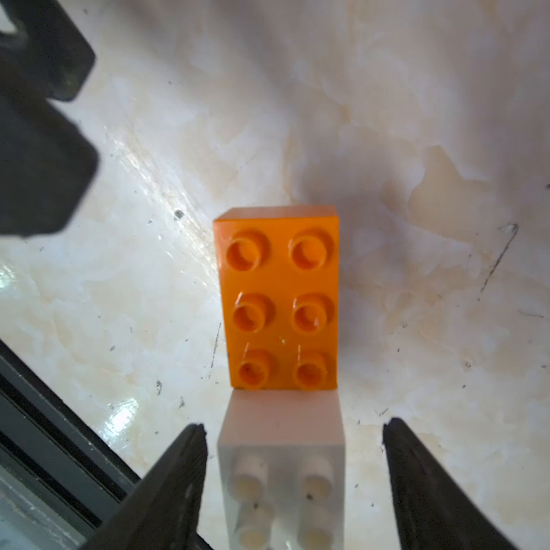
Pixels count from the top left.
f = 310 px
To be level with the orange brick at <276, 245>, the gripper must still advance 1.1 cm.
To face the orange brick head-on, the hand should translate 0.6 cm left and 5.7 cm up.
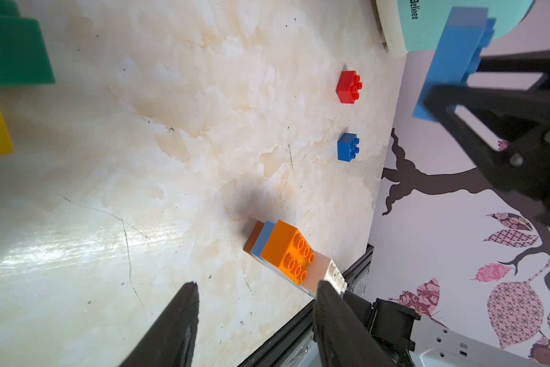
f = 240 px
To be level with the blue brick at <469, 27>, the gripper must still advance 9.4 cm.
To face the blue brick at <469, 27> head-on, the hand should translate 12.5 cm right and 9.2 cm up.
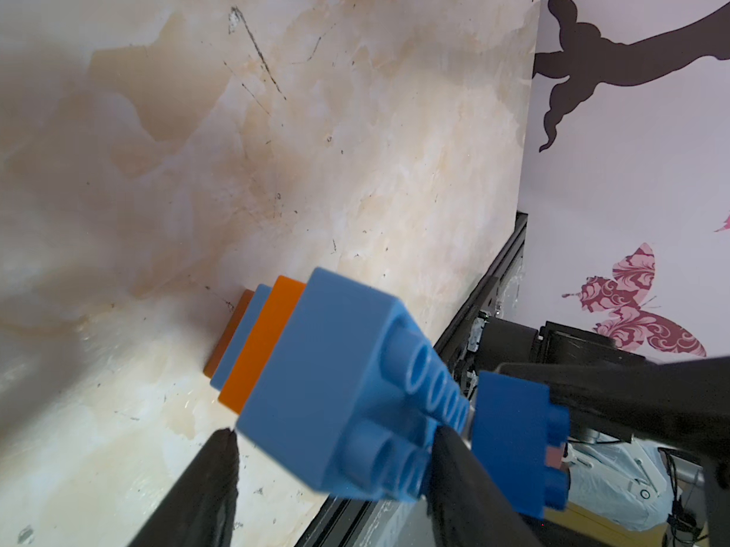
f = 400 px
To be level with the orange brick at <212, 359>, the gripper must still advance 4.0 cm.
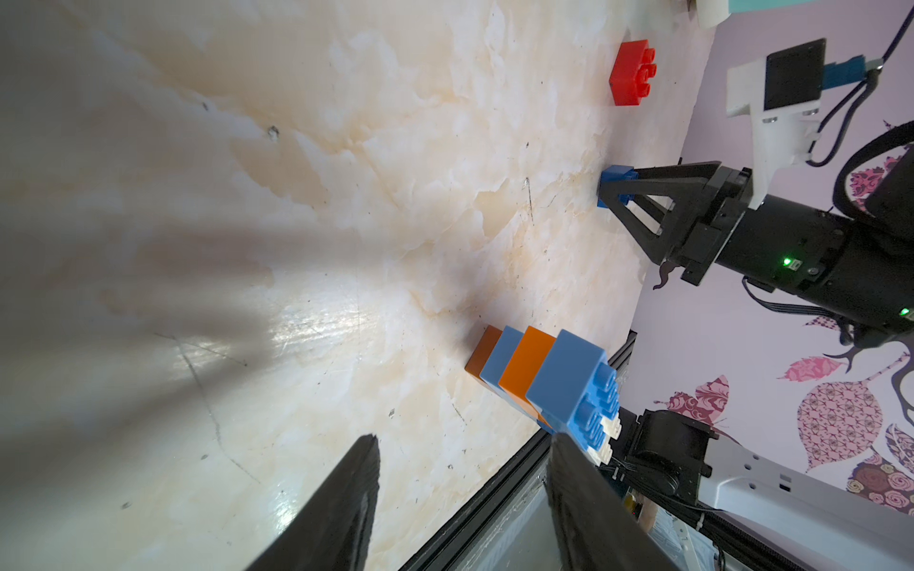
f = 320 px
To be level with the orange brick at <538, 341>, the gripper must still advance 6.7 cm.
